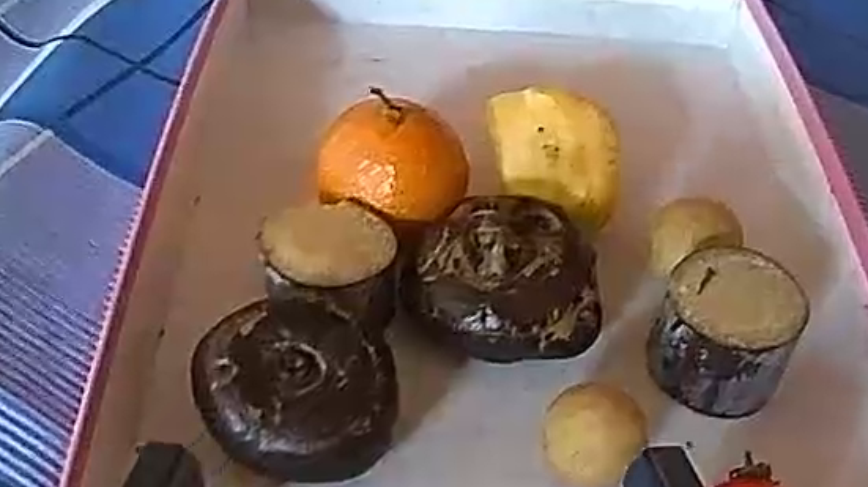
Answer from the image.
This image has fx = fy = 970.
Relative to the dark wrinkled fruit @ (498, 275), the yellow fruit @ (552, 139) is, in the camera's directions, 0.019 m to the right, 0.035 m up and 0.038 m forward.
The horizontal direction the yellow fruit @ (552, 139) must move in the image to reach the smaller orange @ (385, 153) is left.
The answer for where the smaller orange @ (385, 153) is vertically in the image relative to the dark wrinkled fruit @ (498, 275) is up.
